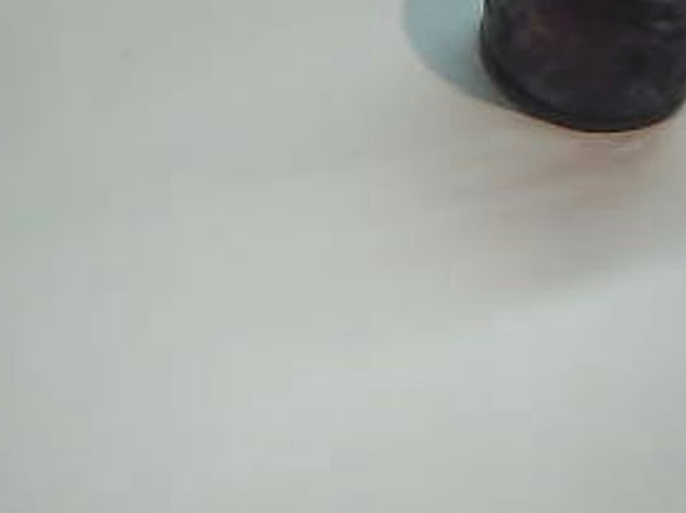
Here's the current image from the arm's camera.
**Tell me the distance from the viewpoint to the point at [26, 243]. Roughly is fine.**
Approx. 32 centimeters

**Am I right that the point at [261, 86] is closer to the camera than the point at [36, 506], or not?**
No

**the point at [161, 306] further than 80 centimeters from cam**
No

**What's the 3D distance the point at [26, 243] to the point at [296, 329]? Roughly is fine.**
Approx. 8 centimeters

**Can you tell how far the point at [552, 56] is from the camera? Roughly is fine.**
Approx. 34 centimeters

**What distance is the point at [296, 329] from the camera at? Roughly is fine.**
Approx. 31 centimeters

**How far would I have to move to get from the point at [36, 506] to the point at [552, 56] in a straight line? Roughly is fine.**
Approx. 19 centimeters

